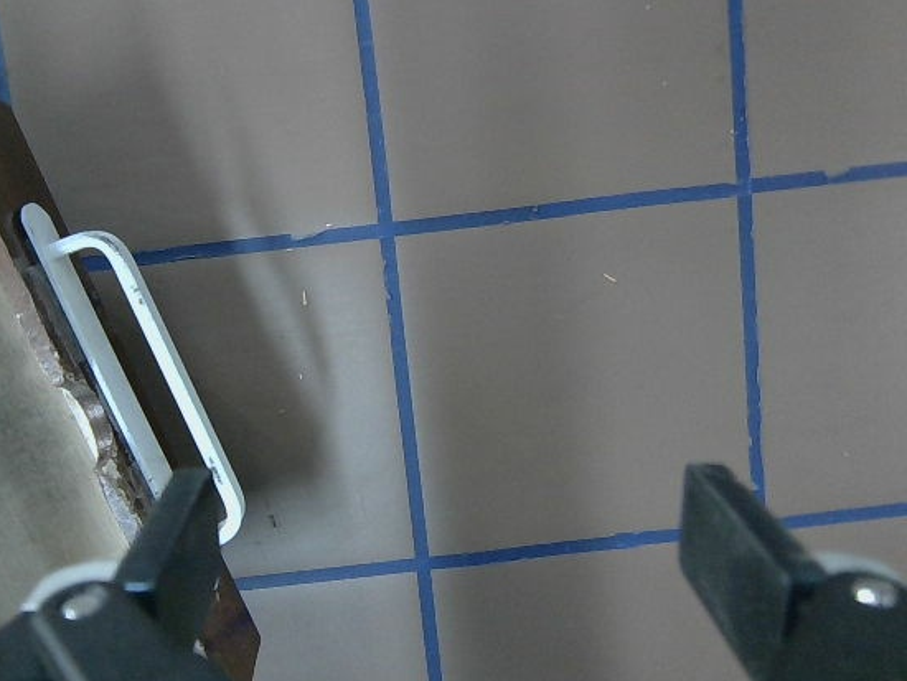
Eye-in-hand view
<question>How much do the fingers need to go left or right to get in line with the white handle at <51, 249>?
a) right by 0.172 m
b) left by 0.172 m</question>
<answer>b</answer>
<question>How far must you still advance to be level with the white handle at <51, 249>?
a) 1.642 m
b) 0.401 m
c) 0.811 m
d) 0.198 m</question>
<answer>d</answer>
